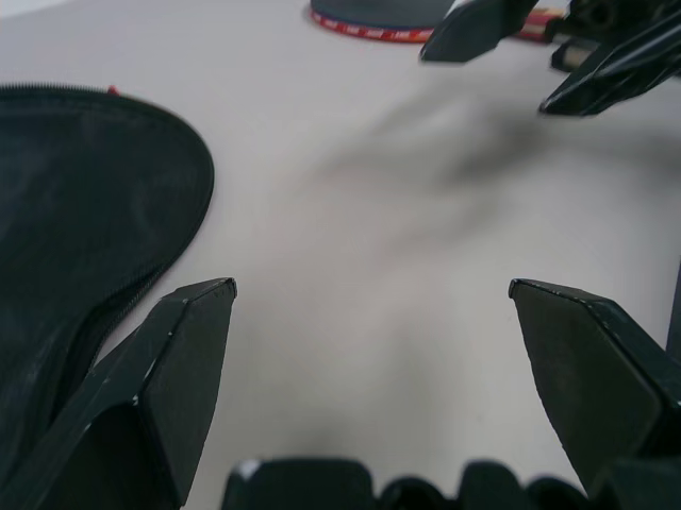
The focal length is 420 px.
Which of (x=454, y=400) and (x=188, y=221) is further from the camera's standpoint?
(x=188, y=221)

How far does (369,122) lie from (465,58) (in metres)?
0.083

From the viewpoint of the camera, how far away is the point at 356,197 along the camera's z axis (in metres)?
0.233

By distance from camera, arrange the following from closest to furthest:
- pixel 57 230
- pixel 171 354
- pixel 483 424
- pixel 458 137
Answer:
pixel 171 354, pixel 483 424, pixel 57 230, pixel 458 137

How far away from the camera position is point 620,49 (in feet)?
0.497

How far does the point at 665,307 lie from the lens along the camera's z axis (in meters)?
0.188

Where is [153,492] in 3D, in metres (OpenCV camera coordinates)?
(-0.028, 0.036, 0.063)

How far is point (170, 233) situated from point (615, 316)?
0.185 m

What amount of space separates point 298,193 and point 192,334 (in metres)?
0.167

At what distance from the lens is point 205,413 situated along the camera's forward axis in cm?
7.8

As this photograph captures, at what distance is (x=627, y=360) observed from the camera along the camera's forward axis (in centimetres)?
6.4

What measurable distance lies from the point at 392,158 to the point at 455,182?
0.135 feet

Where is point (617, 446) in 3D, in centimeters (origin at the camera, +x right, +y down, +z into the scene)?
(4.3, 3.0, 6.5)

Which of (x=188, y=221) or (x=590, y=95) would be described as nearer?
(x=590, y=95)

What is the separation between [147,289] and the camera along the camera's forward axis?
0.613 ft

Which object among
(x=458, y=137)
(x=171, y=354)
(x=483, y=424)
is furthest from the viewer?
(x=458, y=137)

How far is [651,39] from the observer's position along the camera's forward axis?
15.1 centimetres

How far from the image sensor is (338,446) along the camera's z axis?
14.2 centimetres

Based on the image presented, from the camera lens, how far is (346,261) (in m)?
0.201

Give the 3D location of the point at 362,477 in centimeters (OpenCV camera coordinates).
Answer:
(0.3, 2.8, 5.3)

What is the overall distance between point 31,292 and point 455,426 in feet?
0.589

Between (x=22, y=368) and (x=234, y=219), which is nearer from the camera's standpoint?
(x=22, y=368)

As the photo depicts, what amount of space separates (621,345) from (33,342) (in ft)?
0.623
